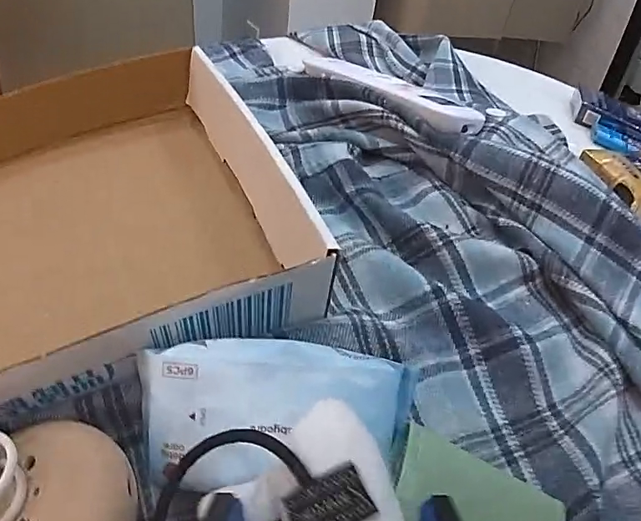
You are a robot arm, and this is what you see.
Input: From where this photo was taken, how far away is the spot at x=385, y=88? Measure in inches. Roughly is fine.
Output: 12 inches
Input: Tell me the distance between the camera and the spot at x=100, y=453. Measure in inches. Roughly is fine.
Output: 5 inches
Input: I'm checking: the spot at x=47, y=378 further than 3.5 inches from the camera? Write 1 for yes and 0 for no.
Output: 1
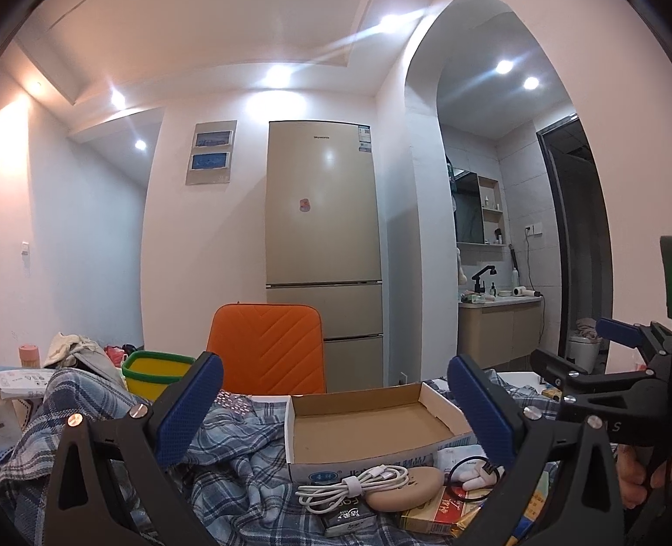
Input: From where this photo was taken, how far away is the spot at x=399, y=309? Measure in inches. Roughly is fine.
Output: 64 inches
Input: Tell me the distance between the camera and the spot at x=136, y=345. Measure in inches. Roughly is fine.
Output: 103 inches
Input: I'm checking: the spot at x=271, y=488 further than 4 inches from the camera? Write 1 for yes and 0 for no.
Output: 1
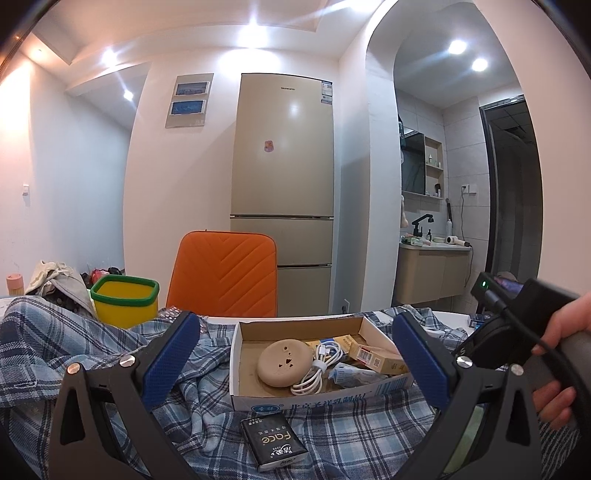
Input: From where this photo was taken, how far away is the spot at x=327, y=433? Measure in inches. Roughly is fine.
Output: 7 inches
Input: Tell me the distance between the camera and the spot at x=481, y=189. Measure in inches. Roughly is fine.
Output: 58 inches
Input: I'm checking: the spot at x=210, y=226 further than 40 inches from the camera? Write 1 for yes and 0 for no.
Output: 1
